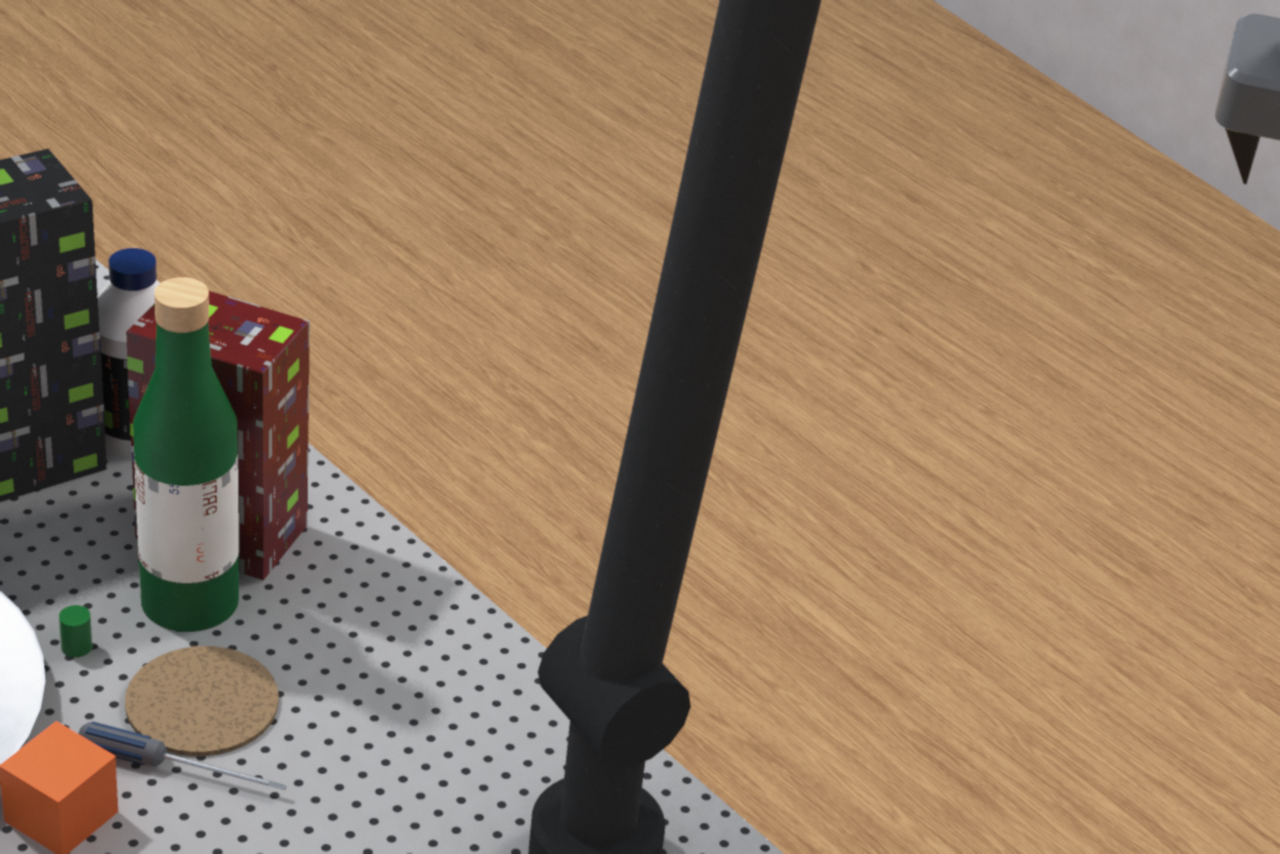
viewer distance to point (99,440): 1.58 meters
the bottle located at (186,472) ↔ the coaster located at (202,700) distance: 0.14 meters
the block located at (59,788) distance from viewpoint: 1.32 meters
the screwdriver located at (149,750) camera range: 1.39 meters
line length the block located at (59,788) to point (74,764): 0.02 meters
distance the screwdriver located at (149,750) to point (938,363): 2.06 meters
